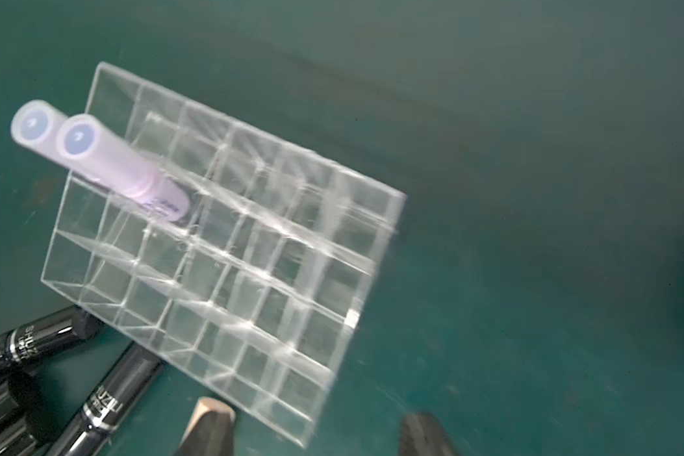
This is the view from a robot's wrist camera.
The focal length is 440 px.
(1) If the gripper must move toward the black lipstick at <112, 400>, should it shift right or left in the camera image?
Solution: Left
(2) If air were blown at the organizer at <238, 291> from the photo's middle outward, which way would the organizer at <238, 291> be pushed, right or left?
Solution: Left
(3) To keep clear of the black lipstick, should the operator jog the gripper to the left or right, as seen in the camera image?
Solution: Right
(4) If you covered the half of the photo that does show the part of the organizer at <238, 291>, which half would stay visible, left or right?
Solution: Right
